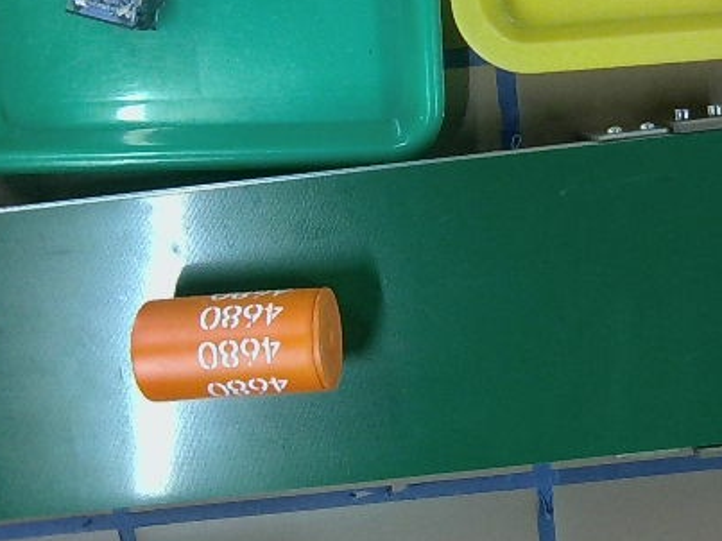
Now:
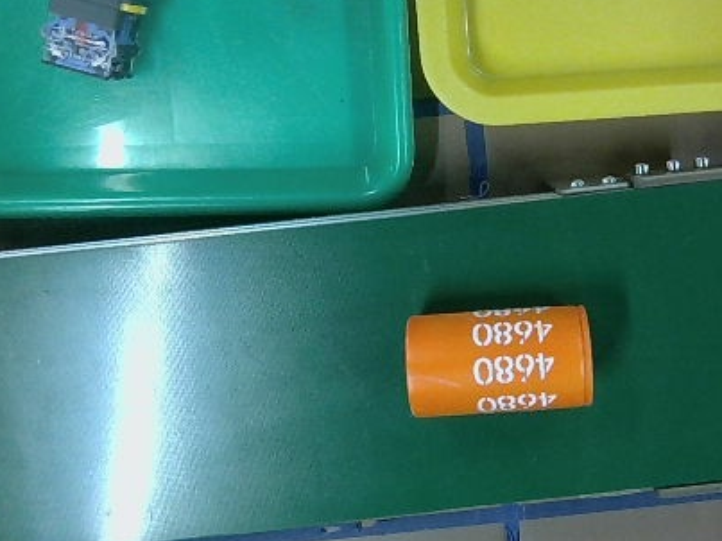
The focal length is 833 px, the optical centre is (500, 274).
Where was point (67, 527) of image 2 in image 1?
[90, 488]
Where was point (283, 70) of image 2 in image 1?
[310, 20]
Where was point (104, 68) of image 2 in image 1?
[129, 18]
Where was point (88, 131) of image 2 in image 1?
[113, 85]
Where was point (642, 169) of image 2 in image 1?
[682, 114]
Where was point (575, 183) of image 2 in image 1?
[612, 130]
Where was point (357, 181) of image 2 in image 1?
[386, 134]
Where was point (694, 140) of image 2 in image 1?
out of view
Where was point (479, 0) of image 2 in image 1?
out of view
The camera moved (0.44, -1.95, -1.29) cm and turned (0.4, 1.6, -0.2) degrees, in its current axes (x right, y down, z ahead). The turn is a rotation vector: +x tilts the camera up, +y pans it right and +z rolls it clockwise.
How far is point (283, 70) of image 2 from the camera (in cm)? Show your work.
Same point in image 1: (310, 20)
Lens distortion: small
Corrected for the turn = (310, 20) rotated by (-0.4, -1.6, 0.2) degrees = (287, 24)
Parallax in y = 24 − 70 = -46 px
Pixels from centre = 24 − 274 = -250 px
Depth = (focal length × move down − pixels from centre × move ahead) / parallax = (833 × (-1.95) − (-250) × (-1.29)) / (-46) = (-1624.35 − 322.5) / (-46) = -1946.85 / (-46) = 42.3 cm
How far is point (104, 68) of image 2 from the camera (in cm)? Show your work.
Same point in image 1: (129, 18)
Lens distortion: small
Corrected for the turn = (129, 18) rotated by (-0.4, -1.6, 0.2) degrees = (102, 20)
Parallax in y = 20 − 68 = -48 px
Pixels from centre = 20 − 274 = -254 px
Depth = (focal length × move down − pixels from centre × move ahead) / parallax = (833 × (-1.95) − (-254) × (-1.29)) / (-48) = (-1624.35 − 327.66) / (-48) = -1952.01 / (-48) = 40.7 cm
